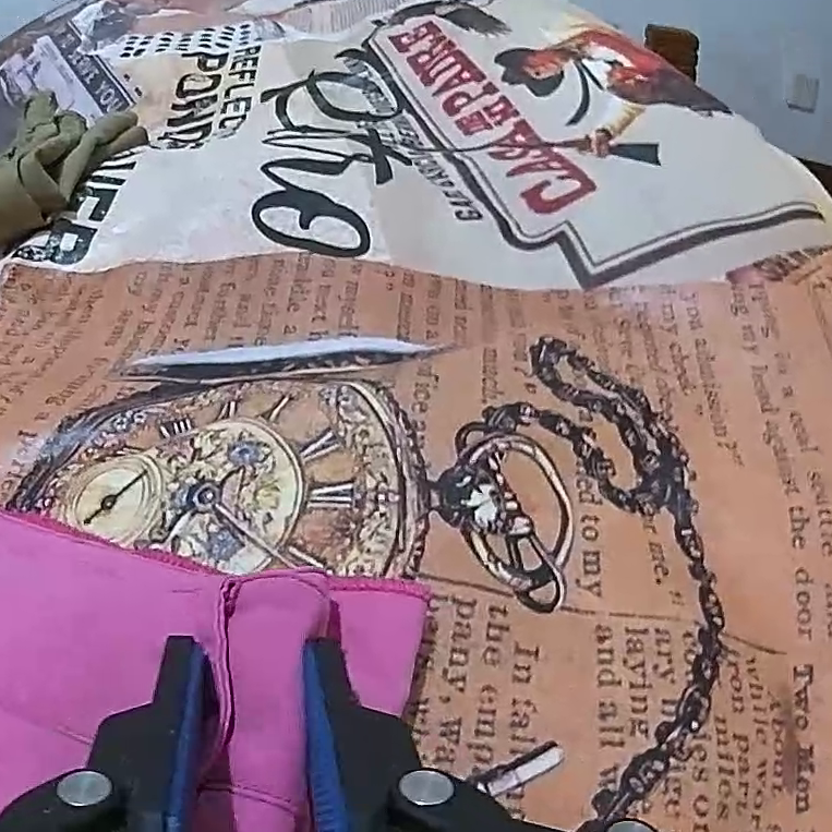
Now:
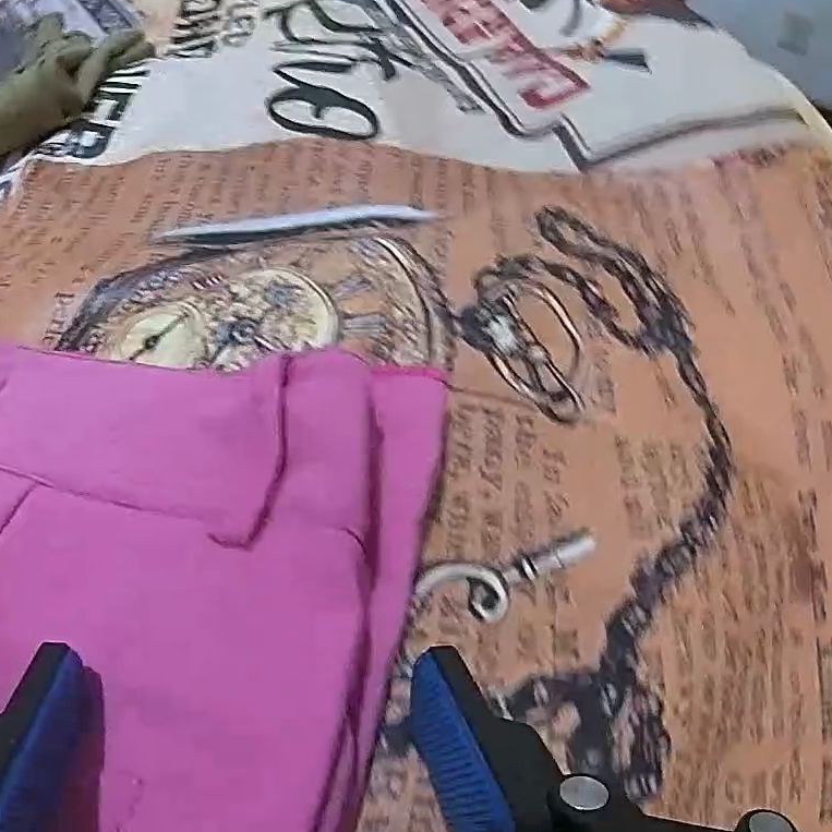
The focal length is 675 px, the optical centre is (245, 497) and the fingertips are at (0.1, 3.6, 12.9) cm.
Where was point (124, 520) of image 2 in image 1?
[56, 748]
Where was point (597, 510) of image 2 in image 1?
[567, 717]
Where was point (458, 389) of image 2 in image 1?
[427, 577]
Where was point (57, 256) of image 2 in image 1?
[25, 382]
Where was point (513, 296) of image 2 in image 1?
[498, 455]
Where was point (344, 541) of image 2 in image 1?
[277, 816]
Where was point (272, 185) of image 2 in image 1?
[251, 308]
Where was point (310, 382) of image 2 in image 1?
[255, 612]
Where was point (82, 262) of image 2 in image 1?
[49, 392]
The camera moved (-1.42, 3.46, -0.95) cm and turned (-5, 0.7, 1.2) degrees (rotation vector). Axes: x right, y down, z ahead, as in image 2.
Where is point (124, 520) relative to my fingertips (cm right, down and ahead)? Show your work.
In image 1: (56, 748)
Lens distortion: too large to triangulate
Depth ~ 14.1 cm
Right of the camera = (x - centre x) * depth / focal length = (124 - 245) * 14.1 / 675 = -2.5 cm
Down from the camera = (y - centre y) * depth / focal length = (520 - 497) * 14.1 / 675 = 0.5 cm
From the fingertips = (right, down, depth) - fingertips = (-2.5, 0.5, 14.1) - (0.1, 3.6, 12.9) = (-2.6, -3.1, 1.2) cm
Would closing now pinch that exact spot? no
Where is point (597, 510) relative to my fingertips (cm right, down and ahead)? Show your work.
In image 1: (567, 717)
Lens distortion: too large to triangulate
Depth ~ 15.5 cm
Right of the camera ~ 8.9 cm
Down from the camera ~ 0.3 cm
From the fingertips = (right, down, depth) - fingertips = (8.9, 0.3, 15.5) - (0.1, 3.6, 12.9) = (8.8, -3.3, 2.6) cm
Would closing now pinch that exact spot? no
